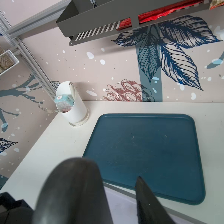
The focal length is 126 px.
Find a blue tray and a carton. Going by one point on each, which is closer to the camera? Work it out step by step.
Blue tray: pixel (150, 151), depth: about 42.0 cm
Carton: pixel (63, 101), depth: about 55.9 cm
Depths: 42.0 < 55.9
Closer: blue tray
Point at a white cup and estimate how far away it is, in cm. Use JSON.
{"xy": [74, 114], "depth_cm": 57.3}
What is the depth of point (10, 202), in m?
0.12
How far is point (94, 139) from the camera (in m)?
0.53
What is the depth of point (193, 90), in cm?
48.4
